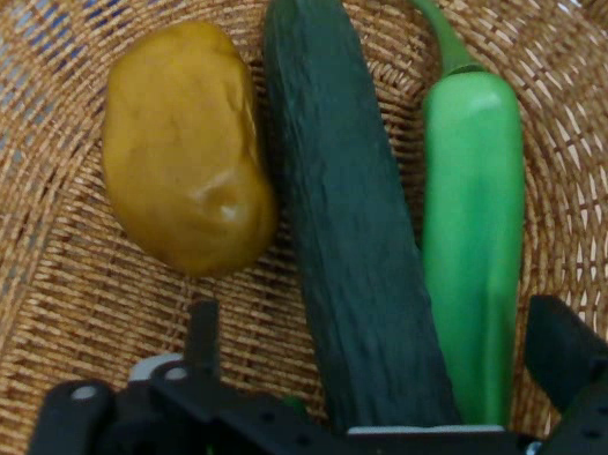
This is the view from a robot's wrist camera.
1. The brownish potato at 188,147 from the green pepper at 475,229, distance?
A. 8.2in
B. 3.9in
B. 3.9in
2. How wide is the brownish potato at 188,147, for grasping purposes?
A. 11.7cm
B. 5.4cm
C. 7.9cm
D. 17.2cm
B. 5.4cm
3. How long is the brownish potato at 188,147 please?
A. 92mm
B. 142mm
A. 92mm
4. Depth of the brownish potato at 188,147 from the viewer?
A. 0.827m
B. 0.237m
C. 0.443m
B. 0.237m
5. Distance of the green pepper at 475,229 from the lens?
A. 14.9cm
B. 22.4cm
B. 22.4cm
